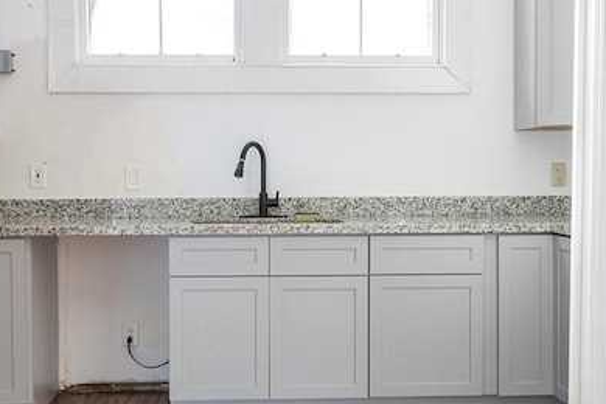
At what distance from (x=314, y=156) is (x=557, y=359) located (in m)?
1.43

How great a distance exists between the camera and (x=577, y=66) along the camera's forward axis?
223 centimetres

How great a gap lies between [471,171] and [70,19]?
83.4 inches

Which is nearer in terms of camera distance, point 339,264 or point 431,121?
point 339,264

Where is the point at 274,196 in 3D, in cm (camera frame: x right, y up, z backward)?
(-14, 3, -337)

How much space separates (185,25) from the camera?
338cm

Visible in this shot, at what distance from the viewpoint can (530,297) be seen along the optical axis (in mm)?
2997

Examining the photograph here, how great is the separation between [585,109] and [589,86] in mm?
74

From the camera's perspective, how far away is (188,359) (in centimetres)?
286

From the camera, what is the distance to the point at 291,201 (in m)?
3.38

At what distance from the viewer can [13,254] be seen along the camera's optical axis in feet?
9.07

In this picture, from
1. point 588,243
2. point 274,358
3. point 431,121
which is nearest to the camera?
point 588,243

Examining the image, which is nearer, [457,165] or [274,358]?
[274,358]

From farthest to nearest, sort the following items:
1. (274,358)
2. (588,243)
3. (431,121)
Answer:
(431,121) → (274,358) → (588,243)

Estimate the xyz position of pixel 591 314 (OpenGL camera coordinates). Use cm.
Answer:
(89, -35, -219)

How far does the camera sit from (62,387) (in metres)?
3.33

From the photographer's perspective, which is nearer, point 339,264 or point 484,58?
point 339,264

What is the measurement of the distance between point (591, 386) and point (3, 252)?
88.3 inches

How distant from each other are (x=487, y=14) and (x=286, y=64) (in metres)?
1.03

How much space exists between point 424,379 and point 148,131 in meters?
1.73

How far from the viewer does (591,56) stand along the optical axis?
7.11ft

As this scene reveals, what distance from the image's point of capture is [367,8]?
3495 millimetres

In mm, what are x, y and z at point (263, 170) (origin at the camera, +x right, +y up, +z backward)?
(-192, 153, -3250)
